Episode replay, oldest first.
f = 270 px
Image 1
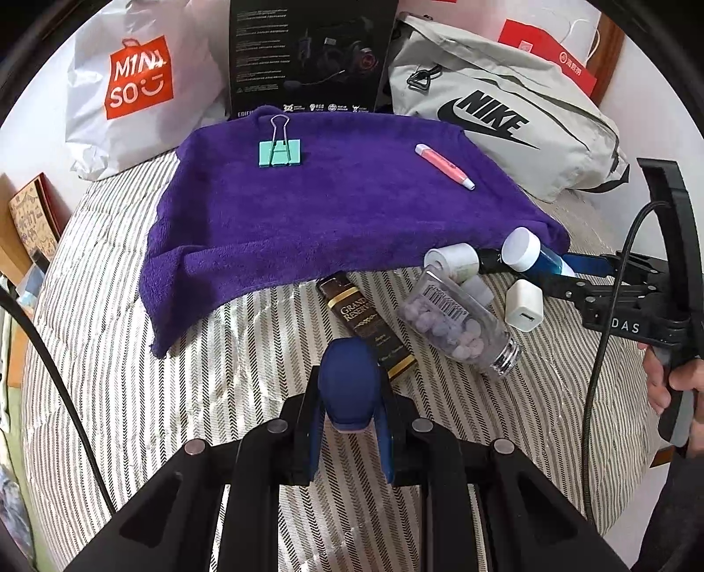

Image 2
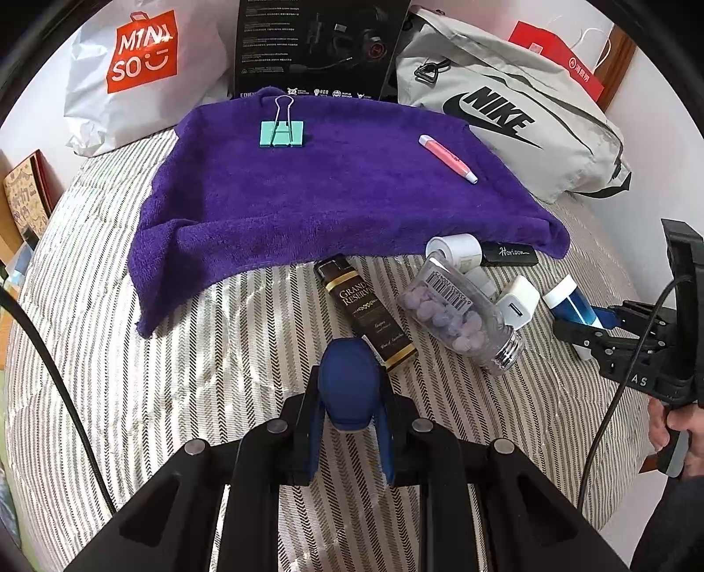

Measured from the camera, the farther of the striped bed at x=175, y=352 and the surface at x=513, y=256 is the surface at x=513, y=256.
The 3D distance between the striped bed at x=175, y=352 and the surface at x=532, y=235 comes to two hundred ninety-two millimetres.
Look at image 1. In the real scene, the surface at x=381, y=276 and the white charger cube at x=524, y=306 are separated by one hundred eight millimetres, point to point.
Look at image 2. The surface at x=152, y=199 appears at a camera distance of one hundred twenty-eight millimetres.
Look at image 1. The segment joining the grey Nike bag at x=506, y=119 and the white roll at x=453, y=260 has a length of two hundred sixty-one millimetres.
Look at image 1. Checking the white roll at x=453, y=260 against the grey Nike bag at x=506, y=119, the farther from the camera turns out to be the grey Nike bag.
